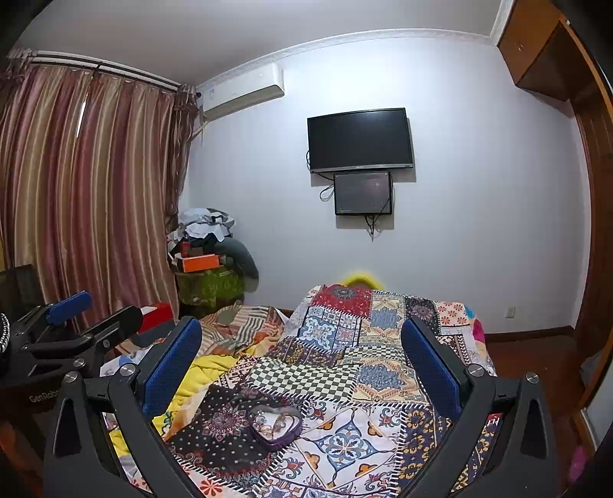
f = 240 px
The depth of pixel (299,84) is 5.2 ft.
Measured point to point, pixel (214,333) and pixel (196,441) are 2.5 ft apart.
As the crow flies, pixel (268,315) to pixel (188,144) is 6.3 ft.
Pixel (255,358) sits 2.0 ft from the camera.
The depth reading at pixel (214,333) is 3.4 ft.
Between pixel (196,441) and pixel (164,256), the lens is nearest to pixel (196,441).
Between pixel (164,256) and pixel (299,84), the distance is 6.0 ft.
